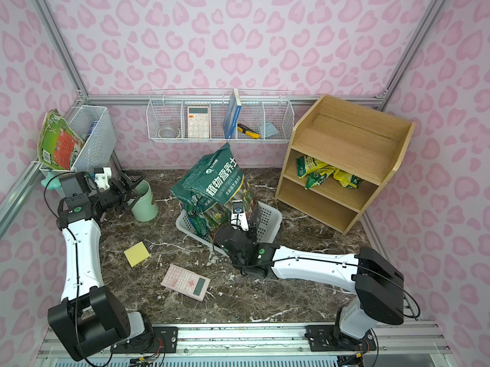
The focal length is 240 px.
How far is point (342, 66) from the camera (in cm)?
89.7
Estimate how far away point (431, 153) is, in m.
0.792
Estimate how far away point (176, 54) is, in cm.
86.2
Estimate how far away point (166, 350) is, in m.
0.709
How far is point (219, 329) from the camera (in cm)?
77.8
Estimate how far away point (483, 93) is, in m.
0.637
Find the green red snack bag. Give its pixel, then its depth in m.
(58, 145), 0.744 m
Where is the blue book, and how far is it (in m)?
(232, 111), 0.893 m
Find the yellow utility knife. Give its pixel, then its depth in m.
(251, 132), 0.984 m
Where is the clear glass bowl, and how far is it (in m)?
(165, 132), 0.984 m
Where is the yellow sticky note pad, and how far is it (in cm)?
(135, 255), 93.6 cm
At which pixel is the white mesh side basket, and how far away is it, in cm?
(98, 130), 89.0 cm
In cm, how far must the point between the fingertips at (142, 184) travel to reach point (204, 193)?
20.1
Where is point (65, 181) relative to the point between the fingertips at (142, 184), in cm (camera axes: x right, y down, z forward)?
-12.2, -0.6, -18.9
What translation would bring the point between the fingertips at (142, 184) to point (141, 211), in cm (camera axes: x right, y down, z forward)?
-8.3, 10.8, 23.6
